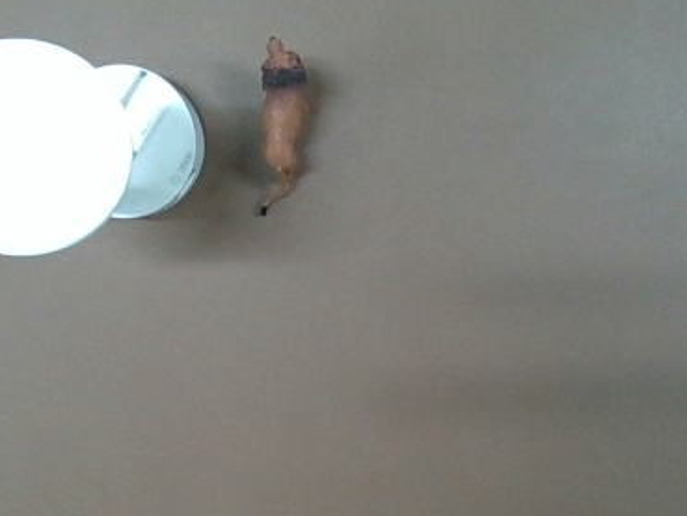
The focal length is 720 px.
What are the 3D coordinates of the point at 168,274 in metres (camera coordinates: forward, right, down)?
(0.607, -0.149, 0.015)

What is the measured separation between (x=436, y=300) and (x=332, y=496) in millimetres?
196

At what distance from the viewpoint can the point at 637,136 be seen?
0.605 m

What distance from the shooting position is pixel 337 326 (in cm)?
61.4

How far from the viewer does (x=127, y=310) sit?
60.9cm

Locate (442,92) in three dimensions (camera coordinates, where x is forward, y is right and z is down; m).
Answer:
(0.599, 0.077, -0.131)

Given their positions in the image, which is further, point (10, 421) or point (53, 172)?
point (10, 421)

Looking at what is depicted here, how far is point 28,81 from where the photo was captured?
38.2cm

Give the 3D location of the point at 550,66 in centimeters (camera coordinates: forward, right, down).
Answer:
(59.9, 16.1, -14.9)

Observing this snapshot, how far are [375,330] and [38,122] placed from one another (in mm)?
330

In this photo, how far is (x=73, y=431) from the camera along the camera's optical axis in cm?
61.7

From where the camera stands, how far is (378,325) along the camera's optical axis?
61.5 cm

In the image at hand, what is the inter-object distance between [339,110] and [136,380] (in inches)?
11.30

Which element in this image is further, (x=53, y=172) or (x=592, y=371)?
(x=592, y=371)

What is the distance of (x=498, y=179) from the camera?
0.606 meters

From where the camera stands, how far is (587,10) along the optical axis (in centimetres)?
59.6

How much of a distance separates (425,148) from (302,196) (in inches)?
4.20

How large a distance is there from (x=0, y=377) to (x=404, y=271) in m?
0.367

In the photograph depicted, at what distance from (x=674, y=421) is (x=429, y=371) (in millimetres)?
215

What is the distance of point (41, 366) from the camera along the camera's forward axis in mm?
612
